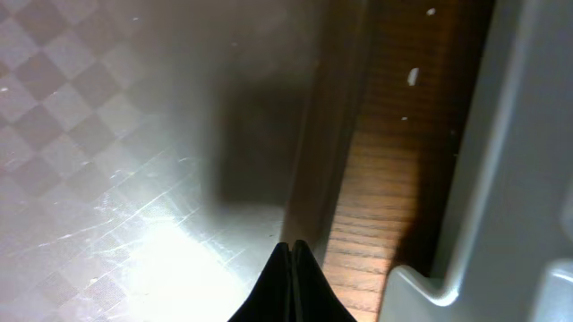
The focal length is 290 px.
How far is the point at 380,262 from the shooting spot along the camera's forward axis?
0.127 metres

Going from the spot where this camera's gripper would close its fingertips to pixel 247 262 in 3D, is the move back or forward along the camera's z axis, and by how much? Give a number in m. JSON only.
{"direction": "forward", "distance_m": 0.024}

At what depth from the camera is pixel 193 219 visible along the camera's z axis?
11.3 cm

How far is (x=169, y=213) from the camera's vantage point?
0.366 ft

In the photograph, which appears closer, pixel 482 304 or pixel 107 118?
pixel 482 304

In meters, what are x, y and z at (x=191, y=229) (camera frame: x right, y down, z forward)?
(-0.036, 0.027, 0.114)

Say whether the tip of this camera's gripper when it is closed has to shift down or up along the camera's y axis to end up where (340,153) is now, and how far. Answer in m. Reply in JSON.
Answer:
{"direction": "up", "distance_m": 0.037}

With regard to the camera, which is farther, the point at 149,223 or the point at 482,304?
the point at 149,223

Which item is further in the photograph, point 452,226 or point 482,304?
point 452,226

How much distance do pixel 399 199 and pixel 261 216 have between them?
2.30 inches

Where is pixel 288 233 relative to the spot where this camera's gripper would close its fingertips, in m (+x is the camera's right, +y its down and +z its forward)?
(0.002, -0.005, 0.024)

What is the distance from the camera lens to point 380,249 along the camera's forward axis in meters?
0.126

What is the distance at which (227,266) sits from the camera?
0.388 ft

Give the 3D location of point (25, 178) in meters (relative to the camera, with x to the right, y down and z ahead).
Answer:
(-0.093, 0.007, 0.103)

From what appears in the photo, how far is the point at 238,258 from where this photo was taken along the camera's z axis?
0.388 ft

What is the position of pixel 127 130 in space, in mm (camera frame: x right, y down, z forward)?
(-57, -11, 104)

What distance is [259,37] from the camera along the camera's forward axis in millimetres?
104

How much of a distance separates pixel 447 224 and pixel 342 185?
0.048 metres

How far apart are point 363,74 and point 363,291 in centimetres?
9.3

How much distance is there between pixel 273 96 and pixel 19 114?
88mm

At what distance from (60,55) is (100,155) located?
36 millimetres

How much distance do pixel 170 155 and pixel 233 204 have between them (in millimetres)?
30

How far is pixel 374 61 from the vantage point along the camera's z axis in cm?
11.1

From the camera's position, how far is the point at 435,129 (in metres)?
0.119

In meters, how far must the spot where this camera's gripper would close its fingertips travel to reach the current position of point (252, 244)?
0.026
